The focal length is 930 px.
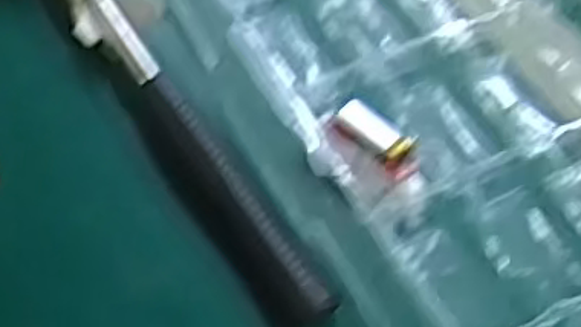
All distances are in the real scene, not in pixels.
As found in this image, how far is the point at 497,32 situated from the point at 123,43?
18.4 cm

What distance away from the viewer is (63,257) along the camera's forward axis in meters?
0.403

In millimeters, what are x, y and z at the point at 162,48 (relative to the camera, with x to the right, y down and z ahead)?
(-61, -55, 448)

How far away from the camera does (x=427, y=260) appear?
397mm

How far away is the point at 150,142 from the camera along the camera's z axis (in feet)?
1.388

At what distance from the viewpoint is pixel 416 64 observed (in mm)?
441

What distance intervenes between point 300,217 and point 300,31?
0.104m

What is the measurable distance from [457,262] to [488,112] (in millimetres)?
77

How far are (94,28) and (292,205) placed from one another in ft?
0.417

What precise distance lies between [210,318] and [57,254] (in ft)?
0.244

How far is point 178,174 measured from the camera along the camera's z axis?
413 millimetres

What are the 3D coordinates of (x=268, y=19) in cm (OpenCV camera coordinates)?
(-1.1, -7.0, 45.9)

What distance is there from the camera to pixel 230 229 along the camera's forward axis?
396 millimetres

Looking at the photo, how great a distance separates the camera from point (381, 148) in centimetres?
39.6

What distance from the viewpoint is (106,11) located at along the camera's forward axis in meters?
0.441

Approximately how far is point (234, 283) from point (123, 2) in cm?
14.9

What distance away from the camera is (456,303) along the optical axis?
1.250ft

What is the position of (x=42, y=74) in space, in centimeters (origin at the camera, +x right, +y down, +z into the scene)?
(-11.7, -4.2, 44.5)
